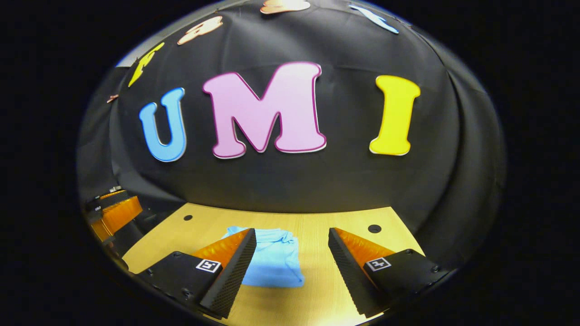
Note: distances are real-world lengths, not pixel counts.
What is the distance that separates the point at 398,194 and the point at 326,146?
1.370ft

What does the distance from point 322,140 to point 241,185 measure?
0.34 m

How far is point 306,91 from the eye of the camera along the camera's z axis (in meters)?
0.34

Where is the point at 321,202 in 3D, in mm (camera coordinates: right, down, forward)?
(121, 157, 542)

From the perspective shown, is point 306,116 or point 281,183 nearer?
point 306,116

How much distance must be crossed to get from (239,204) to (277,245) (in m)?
0.28

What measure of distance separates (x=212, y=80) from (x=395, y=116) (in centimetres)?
58.0

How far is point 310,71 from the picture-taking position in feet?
1.04

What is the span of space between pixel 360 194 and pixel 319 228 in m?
0.21

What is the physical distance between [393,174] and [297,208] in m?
0.41

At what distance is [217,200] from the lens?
60.2 centimetres

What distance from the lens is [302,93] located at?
0.35 m

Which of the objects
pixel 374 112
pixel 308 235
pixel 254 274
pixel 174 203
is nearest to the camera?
pixel 254 274

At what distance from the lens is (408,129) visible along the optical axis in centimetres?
35.0

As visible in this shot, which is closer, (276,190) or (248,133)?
(248,133)

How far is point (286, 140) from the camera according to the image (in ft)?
1.35

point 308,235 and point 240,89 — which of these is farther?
point 308,235

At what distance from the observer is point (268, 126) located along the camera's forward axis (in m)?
0.39

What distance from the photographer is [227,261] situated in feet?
0.24

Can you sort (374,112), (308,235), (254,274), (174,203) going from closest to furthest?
(254,274) < (374,112) < (308,235) < (174,203)

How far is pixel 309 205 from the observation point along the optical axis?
0.56 m

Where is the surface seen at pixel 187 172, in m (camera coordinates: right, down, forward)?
(-0.437, 0.029, 0.501)

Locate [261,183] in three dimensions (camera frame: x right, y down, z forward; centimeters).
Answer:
(-10.5, 6.8, 50.3)
